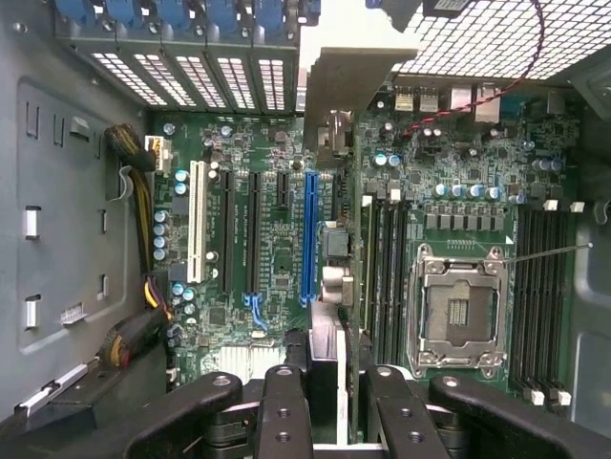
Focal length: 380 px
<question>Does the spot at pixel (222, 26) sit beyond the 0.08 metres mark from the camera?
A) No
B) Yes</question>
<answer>B</answer>
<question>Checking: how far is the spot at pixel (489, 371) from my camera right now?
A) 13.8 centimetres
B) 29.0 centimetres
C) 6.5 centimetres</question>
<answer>B</answer>
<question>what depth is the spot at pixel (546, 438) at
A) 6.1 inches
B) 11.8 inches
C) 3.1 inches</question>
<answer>C</answer>
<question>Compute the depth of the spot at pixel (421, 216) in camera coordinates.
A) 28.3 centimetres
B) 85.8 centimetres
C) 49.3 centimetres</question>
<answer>A</answer>
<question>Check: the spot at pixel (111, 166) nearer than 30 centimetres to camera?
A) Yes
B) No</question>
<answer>A</answer>
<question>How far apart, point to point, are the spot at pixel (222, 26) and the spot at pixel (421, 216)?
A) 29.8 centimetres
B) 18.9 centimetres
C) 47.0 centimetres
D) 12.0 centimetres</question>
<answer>B</answer>
